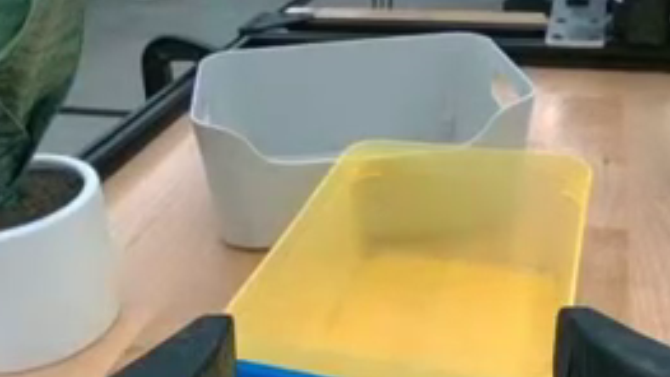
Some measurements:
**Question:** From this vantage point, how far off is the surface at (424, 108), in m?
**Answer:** approximately 0.577 m

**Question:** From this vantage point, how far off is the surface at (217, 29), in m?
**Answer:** approximately 3.856 m

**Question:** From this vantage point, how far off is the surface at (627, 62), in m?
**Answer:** approximately 0.708 m

